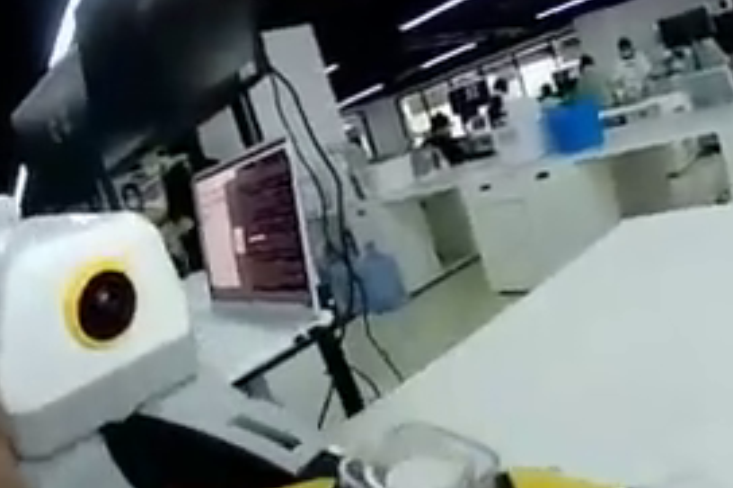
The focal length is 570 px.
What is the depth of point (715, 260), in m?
0.813
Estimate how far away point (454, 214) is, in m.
4.279
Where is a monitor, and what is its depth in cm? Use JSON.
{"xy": [249, 208], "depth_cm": 80.5}
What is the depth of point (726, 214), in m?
1.018
